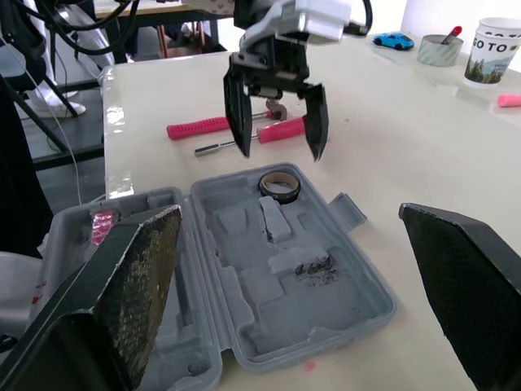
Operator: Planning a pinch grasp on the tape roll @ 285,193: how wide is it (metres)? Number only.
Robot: 0.04
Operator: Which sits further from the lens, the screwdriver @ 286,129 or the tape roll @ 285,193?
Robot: screwdriver
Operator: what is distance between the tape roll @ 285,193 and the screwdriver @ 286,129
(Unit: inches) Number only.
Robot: 5
